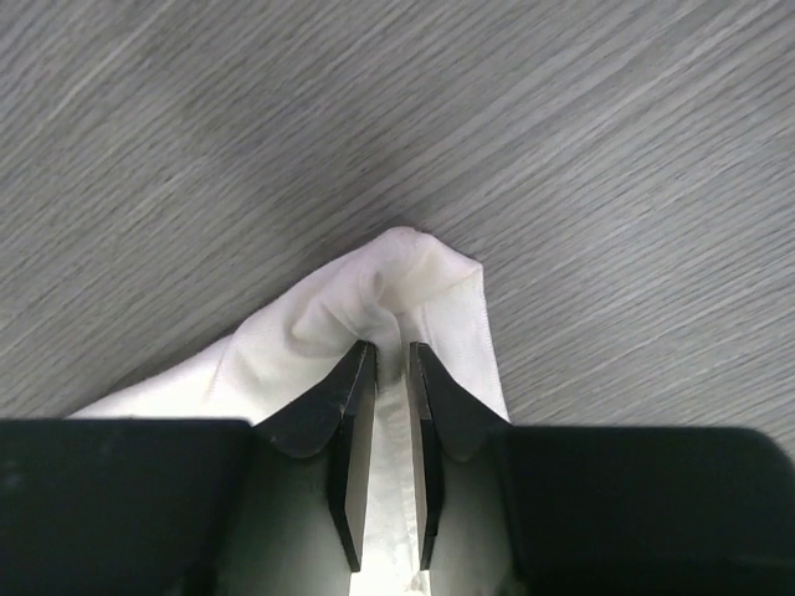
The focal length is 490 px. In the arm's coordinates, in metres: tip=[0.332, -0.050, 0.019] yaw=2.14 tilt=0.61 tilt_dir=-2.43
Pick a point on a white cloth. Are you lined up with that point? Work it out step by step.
White cloth: pixel (404, 288)
Where the gripper would land, going straight down: (390, 354)
Gap right in the image ≈ 0.004 m
Gap up in the image ≈ 0.021 m
Image right, in the arm's axes = (cos(yaw), sin(yaw)) = (cos(2.14), sin(2.14)) = (-0.539, 0.842)
Image up, in the arm's axes = (-sin(yaw), cos(yaw)) = (-0.842, -0.539)
Move = gap right × image right + gap up × image up = 0.004 × (-0.539, 0.842) + 0.021 × (-0.842, -0.539) = (-0.020, -0.008) m
Target = tip + move = (0.332, -0.050) + (-0.020, -0.008) = (0.312, -0.058) m
Distance to move = √((-0.020)² + (-0.008)²) = 0.022 m
Lined up (within 0.02 m)? 0.022 ≥ 0.02, so no
